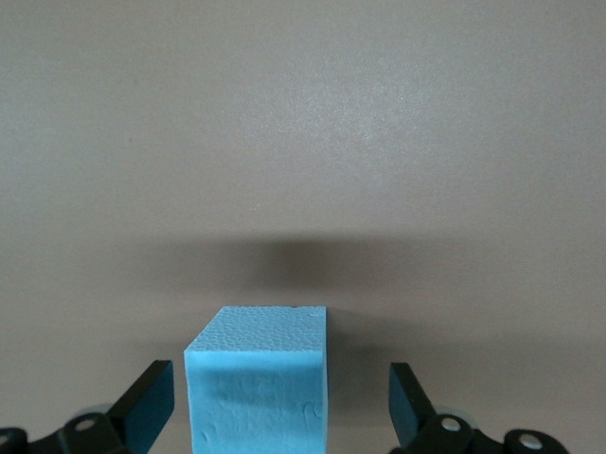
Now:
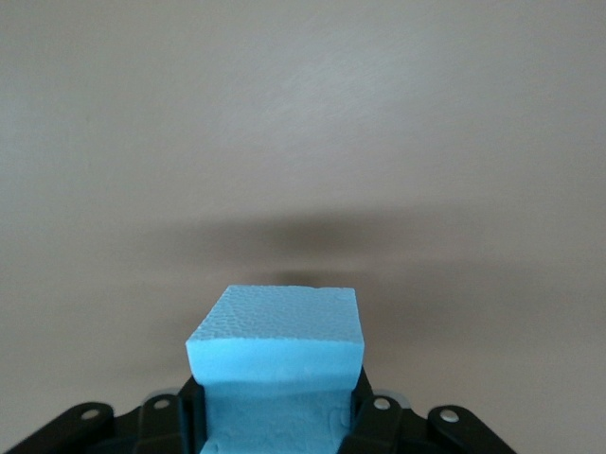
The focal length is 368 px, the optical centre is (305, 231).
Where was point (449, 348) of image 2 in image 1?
[546, 409]
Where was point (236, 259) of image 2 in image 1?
[295, 274]
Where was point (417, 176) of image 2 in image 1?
[531, 192]
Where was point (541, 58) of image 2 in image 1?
out of view
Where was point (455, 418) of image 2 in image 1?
on the gripper
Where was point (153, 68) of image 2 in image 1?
[224, 32]
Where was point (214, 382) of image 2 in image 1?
moved
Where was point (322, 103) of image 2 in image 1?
[425, 92]
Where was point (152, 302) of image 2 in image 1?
[184, 318]
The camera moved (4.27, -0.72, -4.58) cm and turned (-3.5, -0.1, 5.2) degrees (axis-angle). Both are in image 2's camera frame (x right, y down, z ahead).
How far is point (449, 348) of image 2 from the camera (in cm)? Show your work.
In image 1: (546, 409)
Lens distortion: small
With the camera's turn undone = (546, 409) rotated by (3.5, 0.1, -5.2) degrees = (555, 360)
Parallax in x = 555 - 449 = 106 px
Pixels from centre = 555 - 305 = 250 px
Depth = (focal length * move right - pixels from centre * move ahead) / parallax = (368 * 4.27 - 250 * (-4.58)) / 106 = (1571.36 - (-1145)) / 106 = 2716.36 / 106 = 25.6 cm
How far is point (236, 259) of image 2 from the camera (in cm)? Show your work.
In image 1: (295, 274)
Lens distortion: small
With the camera's turn undone = (295, 274) rotated by (3.5, 0.1, -5.2) degrees = (299, 252)
Parallax in x = 299 - 236 = 63 px
Pixels from centre = 299 - 305 = -6 px
Depth = (focal length * move right - pixels from centre * move ahead) / parallax = (368 * 4.27 - (-6) * (-4.58)) / 63 = (1571.36 - 27.48) / 63 = 1543.88 / 63 = 24.5 cm
